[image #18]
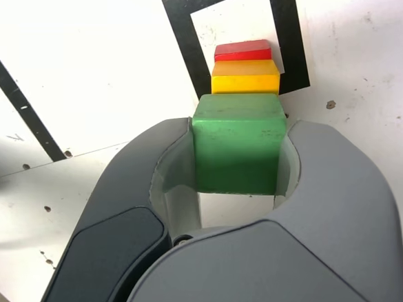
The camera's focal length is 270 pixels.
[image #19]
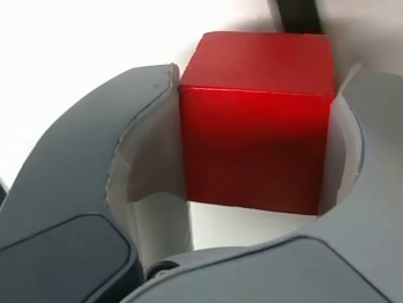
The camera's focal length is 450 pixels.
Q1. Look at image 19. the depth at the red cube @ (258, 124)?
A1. About 11.3cm from the camera.

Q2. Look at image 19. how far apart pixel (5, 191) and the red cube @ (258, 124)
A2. Best guess: 19.3cm.

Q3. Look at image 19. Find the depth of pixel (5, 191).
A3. 25.6cm or so.

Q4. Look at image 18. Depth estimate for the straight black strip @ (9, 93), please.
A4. About 26.8cm.

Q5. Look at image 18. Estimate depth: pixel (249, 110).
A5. It's roughly 11.8cm from the lens.

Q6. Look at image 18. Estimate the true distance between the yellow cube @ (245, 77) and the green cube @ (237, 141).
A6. About 5.8cm, straight-line.

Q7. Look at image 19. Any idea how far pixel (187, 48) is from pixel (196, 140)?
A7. I'd say 8.5cm.

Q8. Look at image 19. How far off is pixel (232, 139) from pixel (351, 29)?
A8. It's about 9.4cm.

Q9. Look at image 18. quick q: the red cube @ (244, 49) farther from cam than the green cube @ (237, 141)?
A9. Yep

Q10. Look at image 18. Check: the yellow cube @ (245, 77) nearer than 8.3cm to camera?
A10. Nope

